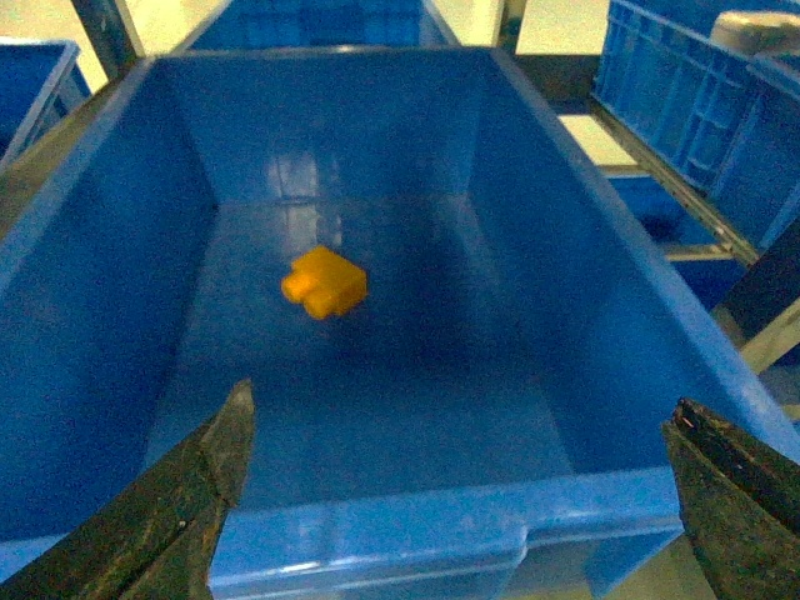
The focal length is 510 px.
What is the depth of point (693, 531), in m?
0.087
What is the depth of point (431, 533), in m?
0.160
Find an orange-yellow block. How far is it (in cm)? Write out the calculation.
Pixel: (324, 281)
Edge pixels: (291, 262), (355, 305)
Apparent span = sqrt((355 - 291)^2 + (305 - 262)^2) = 77 px
Actual span ≈ 7.1 cm
Depth = focal length * actual span / apparent span = 510 * 7.1 / 77 = 47.0 cm
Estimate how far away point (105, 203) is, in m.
0.350
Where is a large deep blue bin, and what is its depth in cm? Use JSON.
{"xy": [376, 530], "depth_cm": 16.0}
